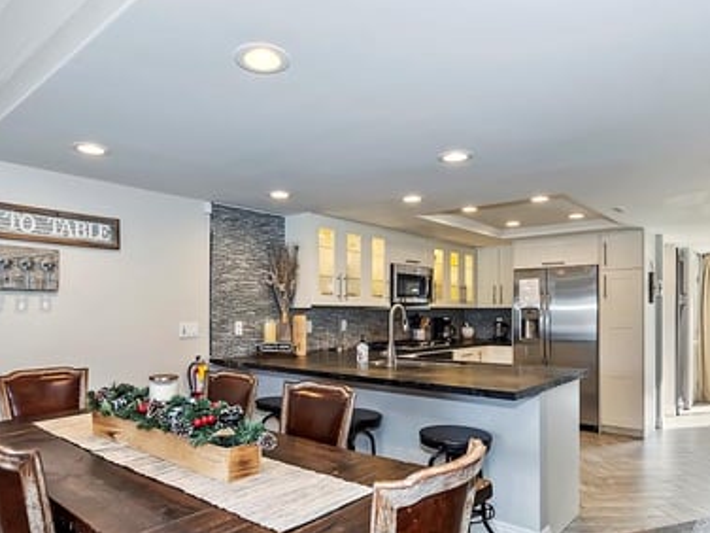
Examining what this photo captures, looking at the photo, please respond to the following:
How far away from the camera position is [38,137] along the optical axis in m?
2.56

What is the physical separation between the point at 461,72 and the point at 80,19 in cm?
130

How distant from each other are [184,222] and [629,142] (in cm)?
289

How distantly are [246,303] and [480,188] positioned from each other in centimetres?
202

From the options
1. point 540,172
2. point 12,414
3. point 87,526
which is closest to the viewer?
point 87,526

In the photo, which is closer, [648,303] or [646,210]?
[646,210]

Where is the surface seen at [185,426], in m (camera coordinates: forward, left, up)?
(1.76, 0.60, -0.56)

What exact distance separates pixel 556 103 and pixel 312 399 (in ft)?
5.38

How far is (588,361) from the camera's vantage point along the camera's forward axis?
18.9ft

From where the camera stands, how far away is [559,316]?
5.95 metres

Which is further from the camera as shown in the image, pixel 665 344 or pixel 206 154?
pixel 665 344

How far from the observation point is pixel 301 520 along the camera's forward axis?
4.29 ft

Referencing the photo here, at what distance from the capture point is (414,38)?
68.7 inches

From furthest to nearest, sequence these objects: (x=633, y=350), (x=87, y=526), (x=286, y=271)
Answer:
(x=633, y=350) → (x=286, y=271) → (x=87, y=526)

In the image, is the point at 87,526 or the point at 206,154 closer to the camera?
the point at 87,526

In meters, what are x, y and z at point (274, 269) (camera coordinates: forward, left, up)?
(4.46, 0.70, -0.04)

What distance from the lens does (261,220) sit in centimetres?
449

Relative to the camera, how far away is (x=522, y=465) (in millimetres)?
2828

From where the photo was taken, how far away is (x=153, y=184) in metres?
3.52

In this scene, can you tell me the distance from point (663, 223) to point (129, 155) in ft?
16.1

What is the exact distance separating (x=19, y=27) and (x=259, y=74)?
972mm

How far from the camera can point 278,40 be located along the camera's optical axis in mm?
1724

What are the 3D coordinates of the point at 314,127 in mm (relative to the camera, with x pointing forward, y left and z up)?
(2504, 198, 639)
